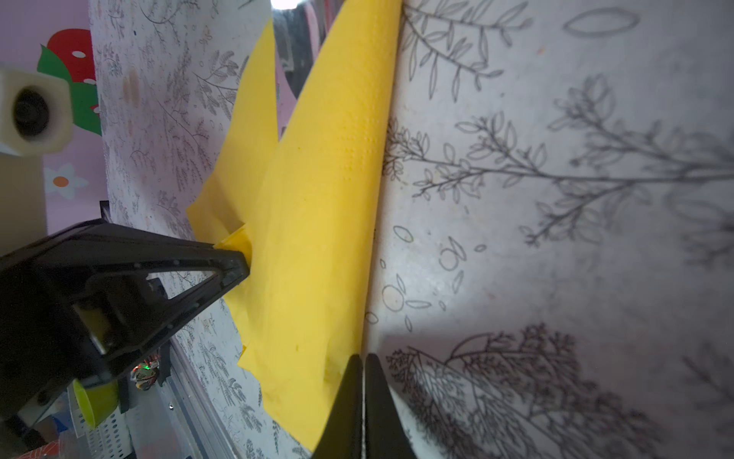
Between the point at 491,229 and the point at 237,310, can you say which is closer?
the point at 491,229

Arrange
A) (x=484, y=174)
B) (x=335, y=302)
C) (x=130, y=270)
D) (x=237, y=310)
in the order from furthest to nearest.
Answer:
(x=237, y=310) > (x=130, y=270) > (x=335, y=302) > (x=484, y=174)

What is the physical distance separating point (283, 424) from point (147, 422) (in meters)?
0.506

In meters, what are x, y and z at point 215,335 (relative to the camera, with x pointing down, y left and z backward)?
(0.084, 0.120, -0.208)

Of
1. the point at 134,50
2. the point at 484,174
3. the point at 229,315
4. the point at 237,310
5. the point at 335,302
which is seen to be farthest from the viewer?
the point at 134,50

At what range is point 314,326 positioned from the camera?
106 mm

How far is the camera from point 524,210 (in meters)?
0.063

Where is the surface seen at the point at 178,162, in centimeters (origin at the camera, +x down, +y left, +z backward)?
(-4.8, 15.4, -21.4)

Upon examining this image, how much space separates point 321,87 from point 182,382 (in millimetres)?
341

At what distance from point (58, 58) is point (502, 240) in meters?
0.690

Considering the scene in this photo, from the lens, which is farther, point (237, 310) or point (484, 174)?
point (237, 310)

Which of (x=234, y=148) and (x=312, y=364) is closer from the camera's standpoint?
(x=312, y=364)

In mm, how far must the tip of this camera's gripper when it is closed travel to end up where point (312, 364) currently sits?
27

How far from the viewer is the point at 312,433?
0.120 metres

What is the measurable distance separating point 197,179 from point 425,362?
19.5cm

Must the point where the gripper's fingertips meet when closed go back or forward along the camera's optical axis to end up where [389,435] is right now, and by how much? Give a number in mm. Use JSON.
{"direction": "back", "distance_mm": 34}

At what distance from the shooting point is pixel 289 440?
0.151 meters

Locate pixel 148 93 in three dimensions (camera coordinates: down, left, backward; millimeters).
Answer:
(-116, 206, -246)

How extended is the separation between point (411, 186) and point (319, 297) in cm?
5.4

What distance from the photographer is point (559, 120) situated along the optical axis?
2.24 inches

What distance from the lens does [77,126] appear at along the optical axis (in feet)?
1.510

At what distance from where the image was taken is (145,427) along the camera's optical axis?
0.470 metres

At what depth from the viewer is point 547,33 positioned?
5.7 centimetres

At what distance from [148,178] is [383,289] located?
314 mm

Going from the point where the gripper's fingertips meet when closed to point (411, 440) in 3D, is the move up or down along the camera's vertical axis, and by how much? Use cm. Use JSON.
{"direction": "down", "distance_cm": 2.3}

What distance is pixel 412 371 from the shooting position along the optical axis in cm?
9.0

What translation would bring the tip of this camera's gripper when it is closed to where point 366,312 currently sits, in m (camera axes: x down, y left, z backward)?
(-0.018, -0.002, -0.006)
